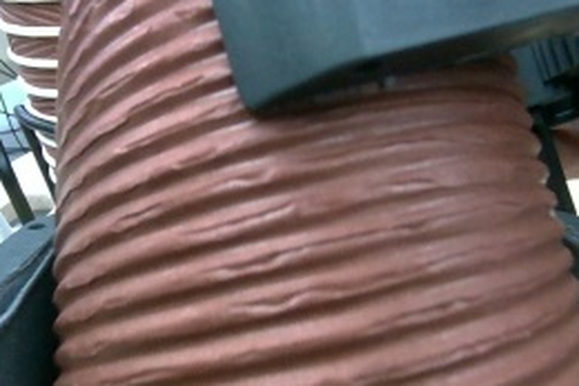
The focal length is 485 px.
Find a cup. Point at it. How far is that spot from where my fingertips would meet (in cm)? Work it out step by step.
Where the fingertips would meet: at (310, 227), depth ~ 11.4 cm
Cup: at (310, 262), depth ~ 5.0 cm
Ahead = object depth - fingertip depth = 5.0 - 11.4 = -6.4 cm
Right of the fingertips ~ -0.5 cm
Down from the fingertips ~ -0.1 cm
Distance = sqrt(ahead**2 + right**2 + down**2) = sqrt((-6.4)**2 + (-0.5)**2 + (-0.1)**2) = 6.4 cm
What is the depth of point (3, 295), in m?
0.07
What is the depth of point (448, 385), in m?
0.05
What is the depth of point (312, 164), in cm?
5.1
